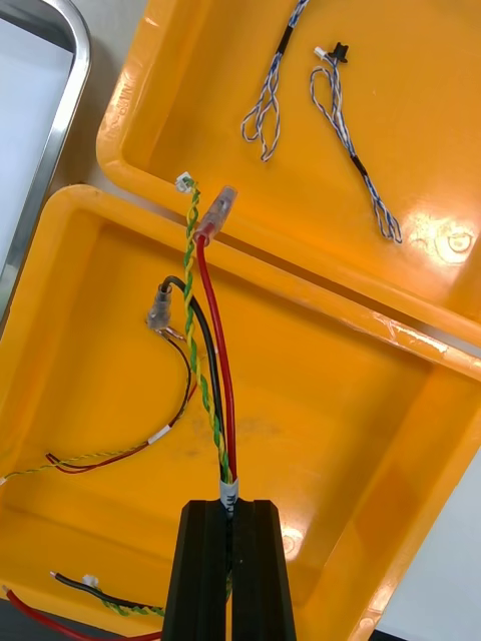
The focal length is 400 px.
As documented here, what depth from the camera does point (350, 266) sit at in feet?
0.861

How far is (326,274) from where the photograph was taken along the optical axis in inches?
10.22

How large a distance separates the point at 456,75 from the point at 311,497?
0.371m

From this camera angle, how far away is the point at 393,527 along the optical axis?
317mm

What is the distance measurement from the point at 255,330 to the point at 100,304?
0.418 feet

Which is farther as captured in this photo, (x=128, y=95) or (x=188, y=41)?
(x=188, y=41)

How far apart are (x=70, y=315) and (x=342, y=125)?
0.259 m

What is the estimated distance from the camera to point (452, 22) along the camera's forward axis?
0.293 m

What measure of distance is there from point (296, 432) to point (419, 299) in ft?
0.516

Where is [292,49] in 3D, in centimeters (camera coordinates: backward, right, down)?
(-29.0, 4.4, -20.0)

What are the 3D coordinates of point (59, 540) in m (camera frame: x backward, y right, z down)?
(-0.345, -0.152, 0.194)

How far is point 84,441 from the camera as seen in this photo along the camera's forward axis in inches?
13.44

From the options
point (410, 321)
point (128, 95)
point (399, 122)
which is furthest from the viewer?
point (399, 122)

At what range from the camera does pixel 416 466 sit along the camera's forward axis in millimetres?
320

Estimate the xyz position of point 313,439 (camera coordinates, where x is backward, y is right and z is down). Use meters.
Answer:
(-0.353, 0.073, 0.107)

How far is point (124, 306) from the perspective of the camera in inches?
12.63

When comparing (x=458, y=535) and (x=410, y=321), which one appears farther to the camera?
(x=458, y=535)

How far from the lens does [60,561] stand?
0.330 meters

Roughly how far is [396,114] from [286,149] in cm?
9.0

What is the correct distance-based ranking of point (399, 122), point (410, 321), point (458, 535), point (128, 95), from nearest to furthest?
point (128, 95), point (410, 321), point (399, 122), point (458, 535)

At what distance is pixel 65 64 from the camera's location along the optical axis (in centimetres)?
28.3

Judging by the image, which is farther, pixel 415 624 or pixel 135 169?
pixel 415 624

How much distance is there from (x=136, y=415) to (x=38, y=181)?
20.0cm
